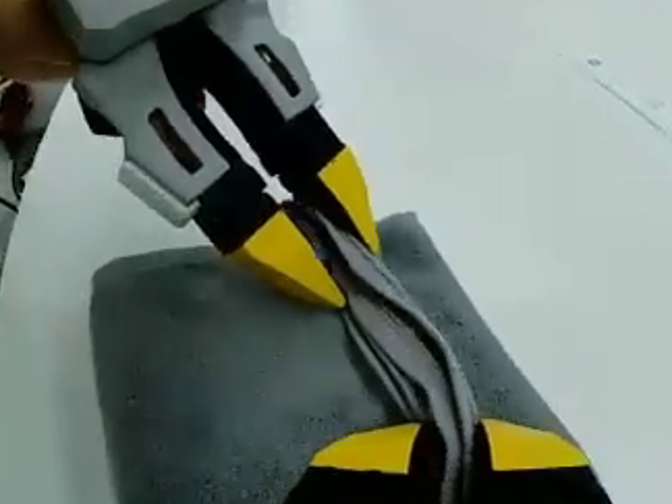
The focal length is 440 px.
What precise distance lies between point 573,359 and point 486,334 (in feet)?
0.164

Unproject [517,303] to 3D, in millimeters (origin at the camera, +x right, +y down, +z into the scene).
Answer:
(94, 28, 216)

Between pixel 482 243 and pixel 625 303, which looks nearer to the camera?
pixel 625 303

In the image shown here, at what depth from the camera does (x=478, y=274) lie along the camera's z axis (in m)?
0.232

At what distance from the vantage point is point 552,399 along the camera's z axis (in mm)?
181

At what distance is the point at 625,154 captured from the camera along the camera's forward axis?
280 mm

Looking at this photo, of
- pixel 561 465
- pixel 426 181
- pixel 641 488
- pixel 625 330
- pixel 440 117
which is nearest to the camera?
pixel 561 465

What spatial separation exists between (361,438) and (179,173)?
10.5cm

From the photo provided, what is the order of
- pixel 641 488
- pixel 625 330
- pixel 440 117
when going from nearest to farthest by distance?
1. pixel 641 488
2. pixel 625 330
3. pixel 440 117

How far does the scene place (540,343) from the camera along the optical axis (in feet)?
0.656

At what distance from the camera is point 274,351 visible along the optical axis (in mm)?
184

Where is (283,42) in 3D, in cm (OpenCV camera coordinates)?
(-2.6, -8.8, 17.2)

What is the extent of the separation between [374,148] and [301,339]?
6.91 inches

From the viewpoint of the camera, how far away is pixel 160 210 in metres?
0.152

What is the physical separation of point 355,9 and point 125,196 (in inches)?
14.94

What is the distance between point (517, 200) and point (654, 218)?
0.324 ft

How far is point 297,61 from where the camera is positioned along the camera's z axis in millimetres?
175

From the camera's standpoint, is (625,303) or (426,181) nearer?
(625,303)

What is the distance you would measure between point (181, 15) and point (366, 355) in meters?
0.146

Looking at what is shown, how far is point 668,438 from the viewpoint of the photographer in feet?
0.498

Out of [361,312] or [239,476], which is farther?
[361,312]

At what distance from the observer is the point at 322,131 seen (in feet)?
0.583

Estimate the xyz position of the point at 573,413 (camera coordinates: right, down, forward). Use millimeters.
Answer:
(107, 78, 174)
